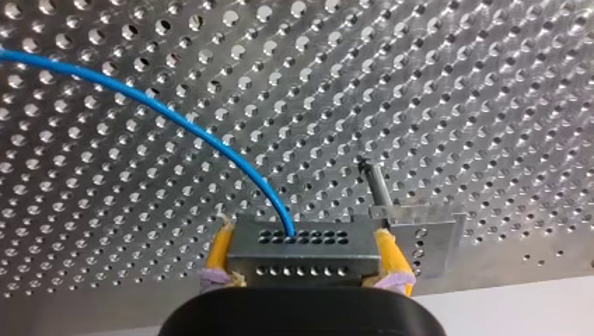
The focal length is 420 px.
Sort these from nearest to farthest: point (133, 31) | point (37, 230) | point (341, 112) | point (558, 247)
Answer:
point (133, 31), point (341, 112), point (37, 230), point (558, 247)

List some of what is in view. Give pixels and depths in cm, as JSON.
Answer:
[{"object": "perforated tabletop", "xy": [454, 84], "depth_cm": 27.4}, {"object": "bent metal holder", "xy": [423, 233], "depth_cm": 19.3}, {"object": "small pin", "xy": [374, 184], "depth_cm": 29.1}, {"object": "connector", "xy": [304, 252], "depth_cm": 11.2}]

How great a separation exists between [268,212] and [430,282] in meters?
0.17

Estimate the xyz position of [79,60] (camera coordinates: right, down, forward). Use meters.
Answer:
(-0.131, -0.071, 0.253)

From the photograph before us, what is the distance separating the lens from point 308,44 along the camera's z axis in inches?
10.00

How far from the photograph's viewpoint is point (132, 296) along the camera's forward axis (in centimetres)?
38.1

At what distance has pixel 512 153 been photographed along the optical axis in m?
0.31

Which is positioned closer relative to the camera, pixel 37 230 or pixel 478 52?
pixel 478 52

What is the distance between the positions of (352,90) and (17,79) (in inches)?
8.20

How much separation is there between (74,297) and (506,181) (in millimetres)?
377

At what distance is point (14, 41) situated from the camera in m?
0.24

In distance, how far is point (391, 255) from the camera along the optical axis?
0.12 meters

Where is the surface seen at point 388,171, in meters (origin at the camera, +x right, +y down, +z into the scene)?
(0.067, -0.006, 0.311)

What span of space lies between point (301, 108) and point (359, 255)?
18.1 cm

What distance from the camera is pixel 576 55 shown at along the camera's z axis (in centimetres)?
26.5

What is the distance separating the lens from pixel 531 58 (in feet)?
0.87

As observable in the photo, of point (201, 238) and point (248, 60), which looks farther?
point (201, 238)

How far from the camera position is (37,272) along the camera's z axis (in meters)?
0.36
